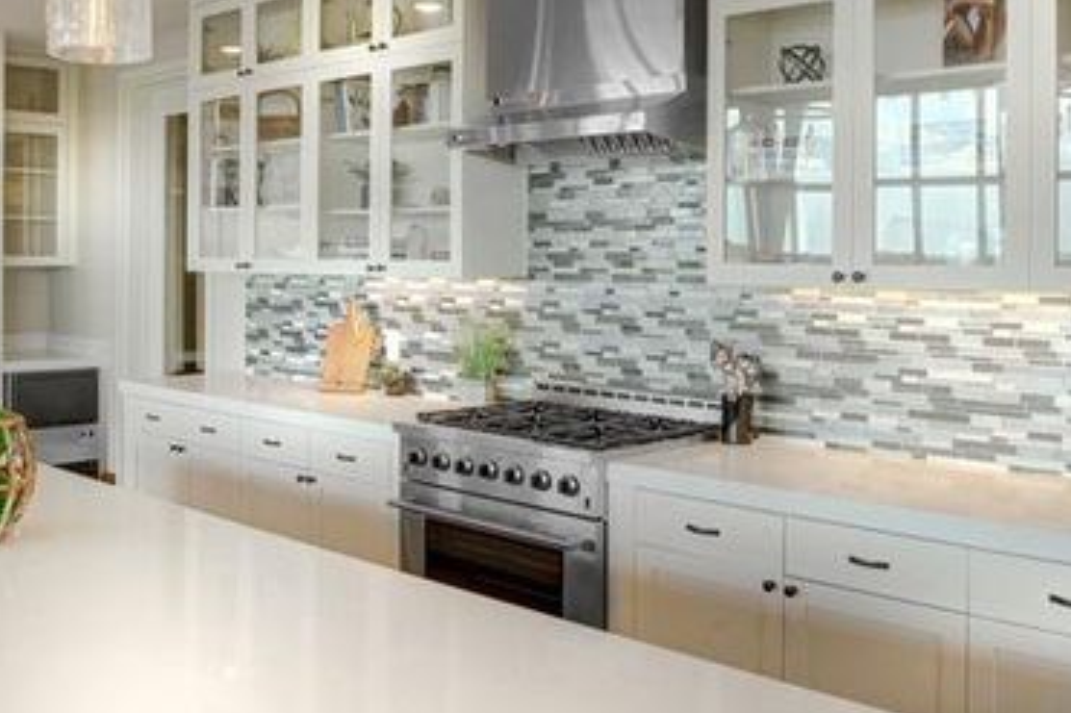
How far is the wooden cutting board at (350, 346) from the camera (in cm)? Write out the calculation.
Opposite edges: (361, 299), (343, 393)
Actual size ≈ 36.4 cm
Size in the image = √((361 − 343)² + (393 − 299)²) = 96 px
Focal length ≈ 1280 px
Depth = focal length × actual size / size in the image = 1280 × 36.4 / 96 = 485.3 cm
